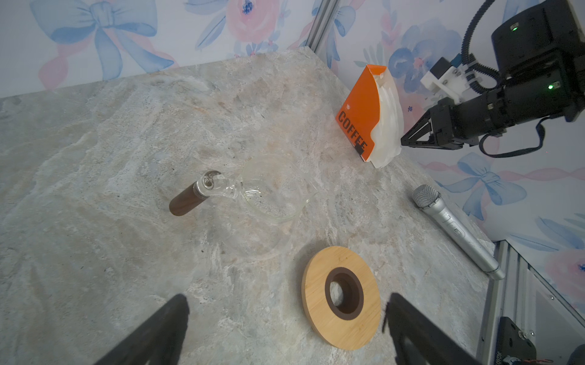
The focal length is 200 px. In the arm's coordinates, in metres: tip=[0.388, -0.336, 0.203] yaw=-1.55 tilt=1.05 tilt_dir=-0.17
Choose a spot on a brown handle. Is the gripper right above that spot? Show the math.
Brown handle: pixel (187, 199)
Going straight down, the gripper lands at: (235, 316)
Offset right in the picture ≈ -0.071 m
Offset up in the picture ≈ 0.099 m
Picture right, in the arm's axes = (cos(yaw), sin(yaw)) = (cos(-1.55), sin(-1.55)) = (0.021, -1.000)
Picture up, in the arm's axes = (-sin(yaw), cos(yaw)) = (1.000, 0.021)
Move = offset right · picture right + offset up · picture up = -0.071 · (0.021, -1.000) + 0.099 · (1.000, 0.021) = (0.098, 0.073) m
Goal = tip + move = (0.388, -0.336) + (0.098, 0.073) = (0.486, -0.263) m
Distance to move = √(0.098² + 0.073²) = 0.122 m
Lined up (within 0.02 m)? 0.122 ≥ 0.02, so no
